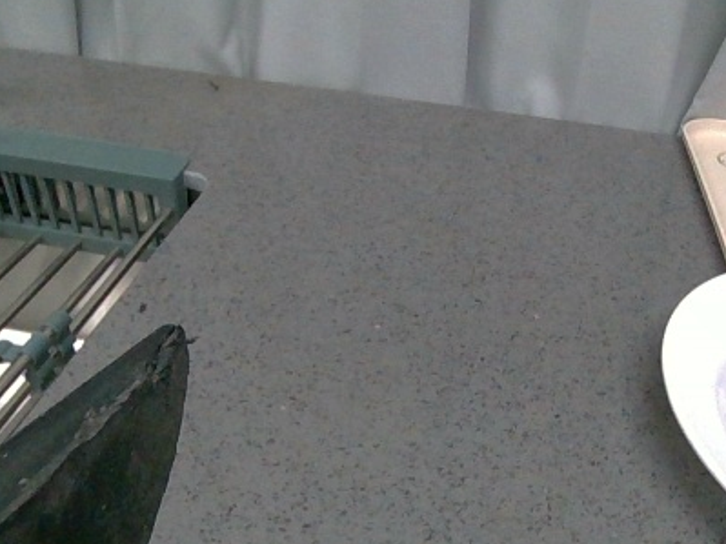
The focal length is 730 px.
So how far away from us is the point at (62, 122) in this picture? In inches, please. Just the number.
25.3
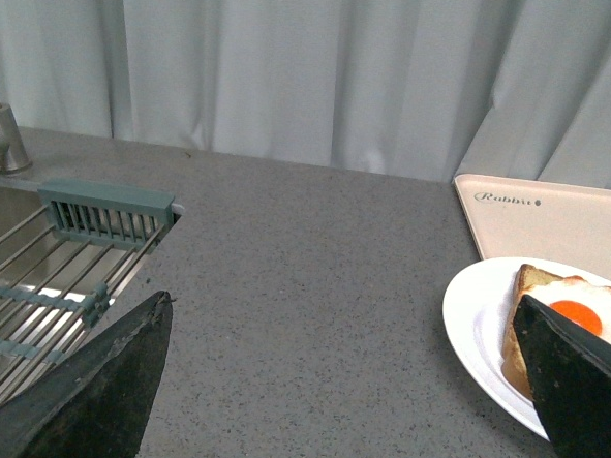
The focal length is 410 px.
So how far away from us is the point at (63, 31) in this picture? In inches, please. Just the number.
24.9
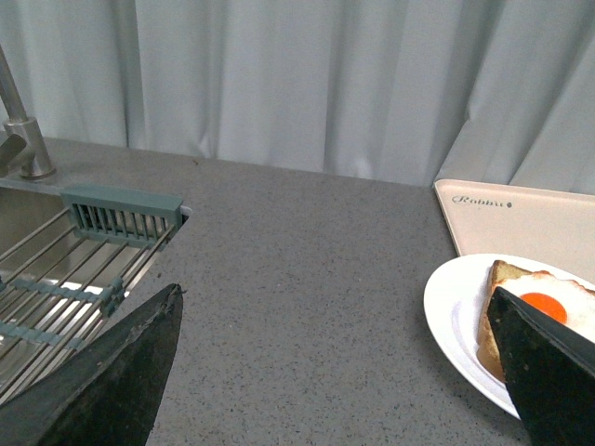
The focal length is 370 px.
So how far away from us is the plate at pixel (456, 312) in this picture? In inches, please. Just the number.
15.4
